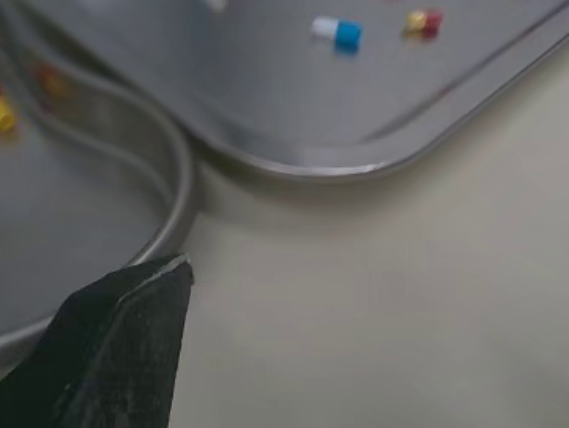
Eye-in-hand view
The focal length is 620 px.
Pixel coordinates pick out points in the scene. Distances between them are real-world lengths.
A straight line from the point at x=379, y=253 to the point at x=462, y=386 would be 4.7 centimetres long.
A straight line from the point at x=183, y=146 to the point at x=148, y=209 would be 2.1 centimetres long.
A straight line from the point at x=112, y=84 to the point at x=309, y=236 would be 7.4 centimetres long.
